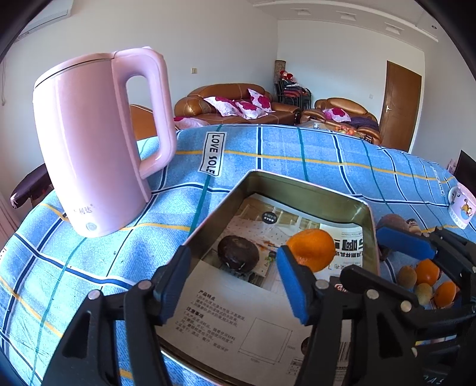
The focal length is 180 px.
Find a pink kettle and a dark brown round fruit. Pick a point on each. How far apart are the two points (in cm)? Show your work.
Pink kettle: at (98, 173), depth ≈ 15.8 cm
Dark brown round fruit: at (237, 252), depth ≈ 14.5 cm
Offset in the image plane ≈ 16.8 cm
Depth offset = 15.8 − 14.5 = 1.3 cm
Total distance = √(offset in the image plane² + depth offset²) = √(16.8² + 1.3²) = 16.9 cm
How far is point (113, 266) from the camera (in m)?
0.15
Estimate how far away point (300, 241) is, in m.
0.14
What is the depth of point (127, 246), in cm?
16.6
